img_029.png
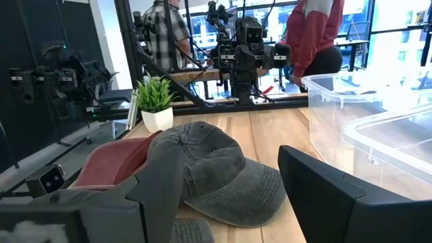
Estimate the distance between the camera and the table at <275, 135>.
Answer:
About 56.0 cm.
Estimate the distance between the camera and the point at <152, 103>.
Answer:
About 61.0 cm.
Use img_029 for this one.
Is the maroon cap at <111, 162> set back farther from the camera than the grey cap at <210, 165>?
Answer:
Yes.
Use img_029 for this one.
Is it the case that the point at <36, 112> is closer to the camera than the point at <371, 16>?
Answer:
Yes.
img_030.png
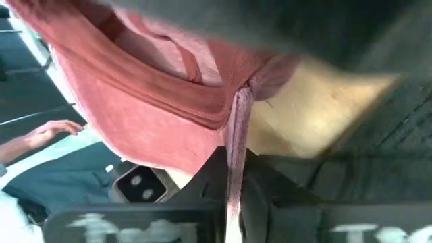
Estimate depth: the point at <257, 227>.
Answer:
About 7.0 cm.
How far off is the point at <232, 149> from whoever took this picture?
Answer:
About 8.8 cm.
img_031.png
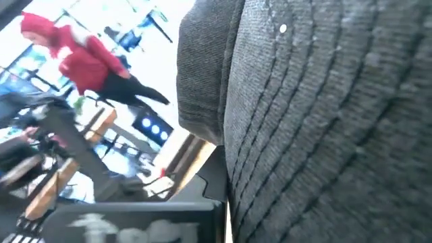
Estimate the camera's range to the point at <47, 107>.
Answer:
About 51.3 cm.
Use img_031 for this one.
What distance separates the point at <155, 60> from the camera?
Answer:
About 340.8 cm.
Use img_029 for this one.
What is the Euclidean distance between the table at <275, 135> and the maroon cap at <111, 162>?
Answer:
About 38.8 cm.
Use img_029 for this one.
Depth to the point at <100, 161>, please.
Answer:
About 45.1 cm.
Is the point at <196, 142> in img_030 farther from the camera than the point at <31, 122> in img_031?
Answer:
No.
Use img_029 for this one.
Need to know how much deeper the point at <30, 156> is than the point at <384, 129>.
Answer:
About 240.4 cm.
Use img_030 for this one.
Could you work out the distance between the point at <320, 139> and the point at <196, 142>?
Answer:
About 7.7 cm.
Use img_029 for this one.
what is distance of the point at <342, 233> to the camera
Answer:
About 6.2 cm.
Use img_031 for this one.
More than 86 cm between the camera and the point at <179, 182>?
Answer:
No.
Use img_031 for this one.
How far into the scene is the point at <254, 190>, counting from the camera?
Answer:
About 7.0 cm.
